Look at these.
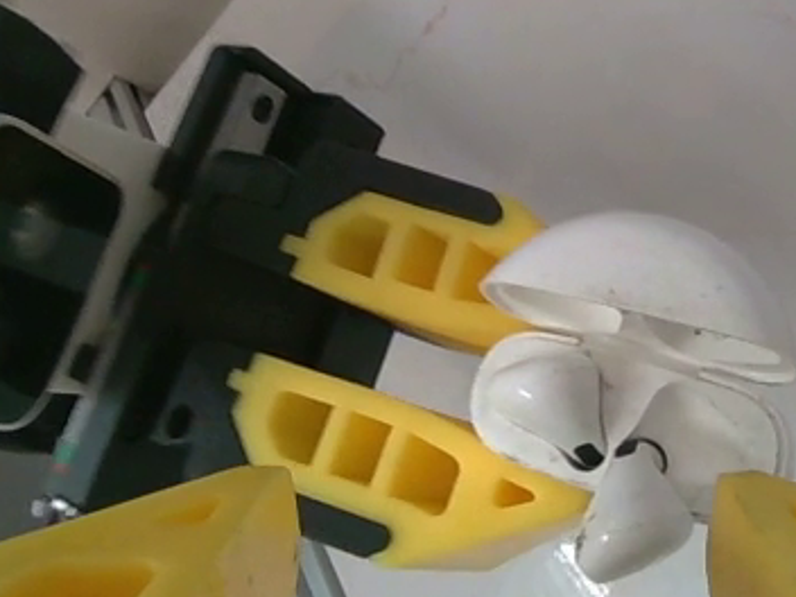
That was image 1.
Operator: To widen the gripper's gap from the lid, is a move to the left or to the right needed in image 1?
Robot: Left
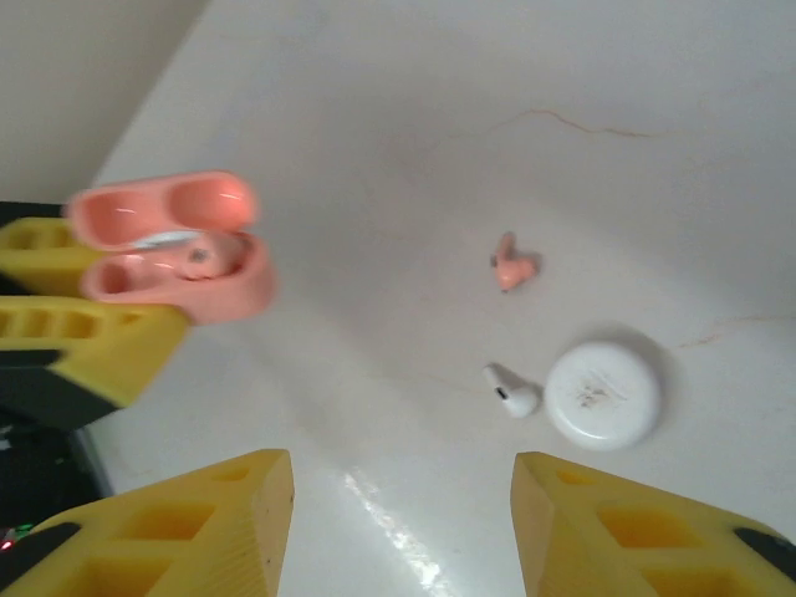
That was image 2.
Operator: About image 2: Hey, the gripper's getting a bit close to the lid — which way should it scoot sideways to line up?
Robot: Left
